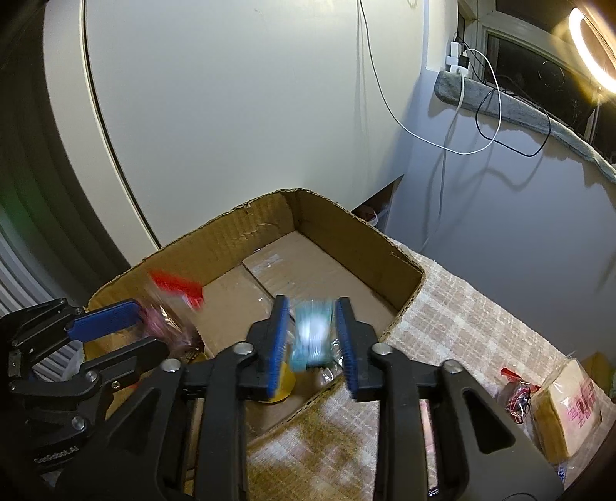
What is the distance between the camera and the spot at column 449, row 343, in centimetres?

17.6 cm.

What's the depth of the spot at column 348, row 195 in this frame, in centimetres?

47.6 cm.

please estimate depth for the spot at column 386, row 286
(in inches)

7.9 in.

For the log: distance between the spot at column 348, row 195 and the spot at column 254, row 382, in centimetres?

44.6 cm.

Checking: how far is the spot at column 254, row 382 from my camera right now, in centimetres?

6.4 cm.

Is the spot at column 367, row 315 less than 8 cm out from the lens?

No.

